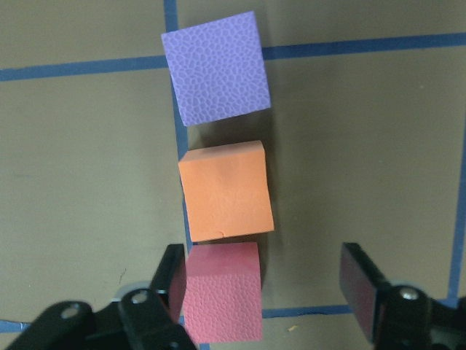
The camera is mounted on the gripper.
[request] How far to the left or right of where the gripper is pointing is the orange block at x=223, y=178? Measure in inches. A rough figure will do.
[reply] 1 inch left.
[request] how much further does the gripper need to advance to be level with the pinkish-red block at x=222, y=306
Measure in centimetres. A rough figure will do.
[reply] About 8 centimetres, forward only.
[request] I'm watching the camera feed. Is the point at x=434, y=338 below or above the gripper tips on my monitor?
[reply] In the picture, the point at x=434, y=338 is below the gripper tips.
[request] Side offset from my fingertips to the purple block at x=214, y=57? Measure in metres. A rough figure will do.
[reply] Estimate: 0.03 metres left.
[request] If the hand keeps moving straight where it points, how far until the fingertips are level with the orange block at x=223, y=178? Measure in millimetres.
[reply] Close to 84 millimetres.
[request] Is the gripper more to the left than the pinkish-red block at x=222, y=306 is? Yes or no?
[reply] No
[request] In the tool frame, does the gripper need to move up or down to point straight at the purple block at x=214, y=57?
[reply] Go up.
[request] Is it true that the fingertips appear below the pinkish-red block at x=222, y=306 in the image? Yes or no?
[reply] No.
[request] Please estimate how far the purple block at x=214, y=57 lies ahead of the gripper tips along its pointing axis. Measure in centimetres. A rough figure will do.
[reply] 7 centimetres more.
